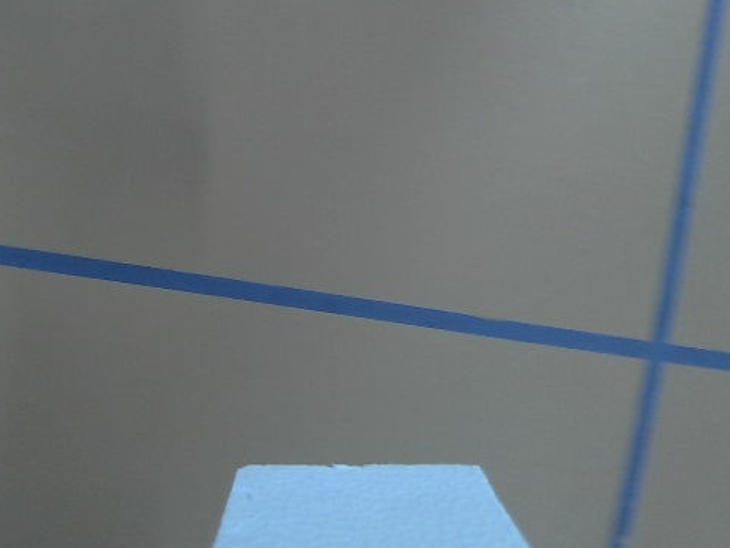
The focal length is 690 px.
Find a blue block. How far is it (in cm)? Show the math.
Pixel: (307, 529)
Edges: (220, 529), (516, 529)
Span in the image = 516 - 220 = 296 px
Real span ≈ 5.2 cm
Distance from the camera = focal length * real span / span in the image = 690 * 5.2 / 296 = 12.1 cm
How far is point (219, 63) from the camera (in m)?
0.355
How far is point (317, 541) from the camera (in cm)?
11.6
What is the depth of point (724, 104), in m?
0.371
